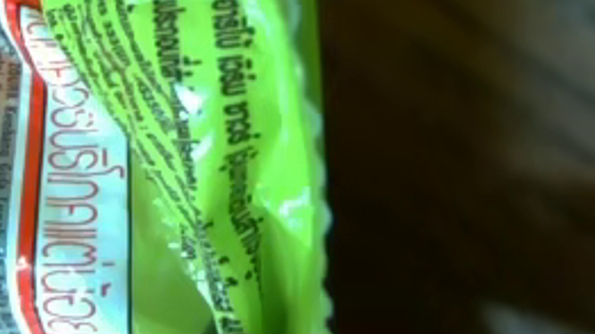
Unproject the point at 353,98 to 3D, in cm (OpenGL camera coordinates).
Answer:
(0.8, 1.0, -10.5)

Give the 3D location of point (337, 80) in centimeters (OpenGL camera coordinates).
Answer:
(0.6, 1.3, -10.6)

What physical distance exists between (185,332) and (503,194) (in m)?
0.046

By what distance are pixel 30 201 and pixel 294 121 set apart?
45 millimetres

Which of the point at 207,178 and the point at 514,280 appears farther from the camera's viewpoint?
the point at 514,280

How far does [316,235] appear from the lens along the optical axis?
2.93 inches

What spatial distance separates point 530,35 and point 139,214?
55 millimetres

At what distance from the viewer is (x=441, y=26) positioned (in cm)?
9.6

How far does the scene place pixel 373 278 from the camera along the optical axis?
113 millimetres

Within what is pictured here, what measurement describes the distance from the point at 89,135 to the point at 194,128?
0.092ft

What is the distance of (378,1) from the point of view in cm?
9.9

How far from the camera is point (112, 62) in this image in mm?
85

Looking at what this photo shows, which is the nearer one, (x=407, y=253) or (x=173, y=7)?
(x=173, y=7)

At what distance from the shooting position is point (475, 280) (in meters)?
0.106

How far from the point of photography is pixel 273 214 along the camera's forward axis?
78mm

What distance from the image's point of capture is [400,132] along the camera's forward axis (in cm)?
10.4

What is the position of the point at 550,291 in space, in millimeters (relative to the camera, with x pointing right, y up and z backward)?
(33, -16, -102)

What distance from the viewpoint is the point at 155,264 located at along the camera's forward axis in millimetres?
100

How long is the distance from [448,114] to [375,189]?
0.016 m

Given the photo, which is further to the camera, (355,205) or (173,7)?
(355,205)
